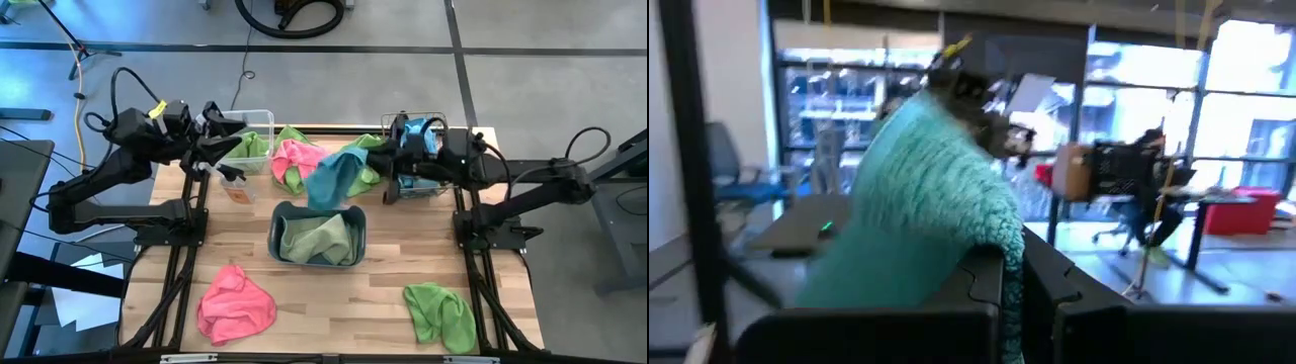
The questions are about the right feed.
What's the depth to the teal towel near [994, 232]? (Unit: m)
0.09

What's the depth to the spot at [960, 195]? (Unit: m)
0.09

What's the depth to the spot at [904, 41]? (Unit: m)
3.26

